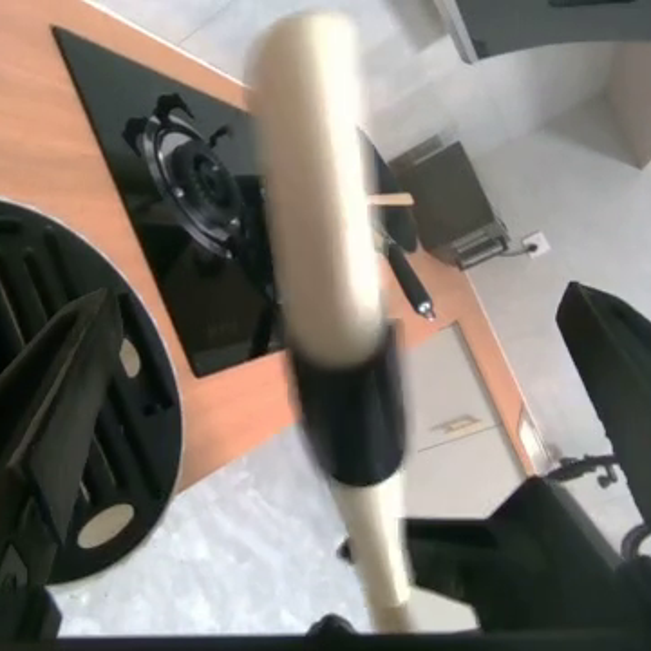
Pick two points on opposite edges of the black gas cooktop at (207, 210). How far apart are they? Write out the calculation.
Actual span: about 37.8 cm
Opposite edges: (149, 69), (266, 353)
Span in the image = sqrt((266 - 149)^2 + (353 - 69)^2) = 307 px
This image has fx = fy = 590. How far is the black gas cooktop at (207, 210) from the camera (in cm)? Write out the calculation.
Depth = focal length * actual span / span in the image = 590 * 37.8 / 307 = 72.6 cm
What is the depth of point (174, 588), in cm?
150.1
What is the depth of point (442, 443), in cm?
198.9
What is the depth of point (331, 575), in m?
2.15
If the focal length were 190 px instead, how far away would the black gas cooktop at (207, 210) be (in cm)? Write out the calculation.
Depth = focal length * actual span / span in the image = 190 * 37.8 / 307 = 23.4 cm
